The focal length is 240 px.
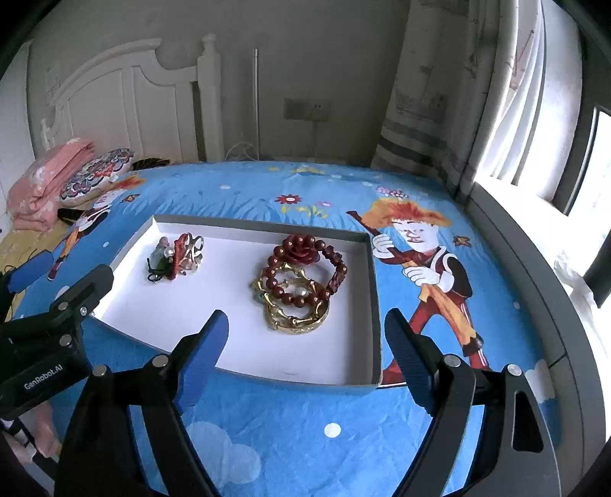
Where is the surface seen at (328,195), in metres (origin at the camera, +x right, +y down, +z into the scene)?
(0.037, -0.098, 0.395)

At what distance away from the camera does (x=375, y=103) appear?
30.03 inches

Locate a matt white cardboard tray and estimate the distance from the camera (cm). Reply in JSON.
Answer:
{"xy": [367, 306], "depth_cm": 21.5}

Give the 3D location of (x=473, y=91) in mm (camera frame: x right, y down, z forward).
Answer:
(330, -319, 294)

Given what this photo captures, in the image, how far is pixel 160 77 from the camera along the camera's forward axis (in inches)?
25.41

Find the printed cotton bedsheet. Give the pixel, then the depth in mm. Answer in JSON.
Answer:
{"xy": [290, 428], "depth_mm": 142}

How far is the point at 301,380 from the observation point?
172 mm

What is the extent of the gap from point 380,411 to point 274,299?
142 mm

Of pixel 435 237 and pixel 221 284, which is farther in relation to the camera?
pixel 435 237

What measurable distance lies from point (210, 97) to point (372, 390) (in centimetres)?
101.3

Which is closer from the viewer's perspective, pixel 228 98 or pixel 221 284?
pixel 221 284

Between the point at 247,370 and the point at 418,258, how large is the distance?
244 millimetres

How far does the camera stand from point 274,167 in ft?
1.541

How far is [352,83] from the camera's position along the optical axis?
0.720 metres

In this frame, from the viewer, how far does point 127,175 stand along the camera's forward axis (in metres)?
0.461

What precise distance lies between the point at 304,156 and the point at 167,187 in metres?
0.662

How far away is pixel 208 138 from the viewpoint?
843 millimetres

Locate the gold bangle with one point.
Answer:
(298,323)

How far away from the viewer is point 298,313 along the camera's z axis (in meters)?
0.218

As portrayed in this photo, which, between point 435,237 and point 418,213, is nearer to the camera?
point 435,237

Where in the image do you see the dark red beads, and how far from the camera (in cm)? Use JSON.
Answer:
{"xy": [290, 296], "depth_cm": 21.5}
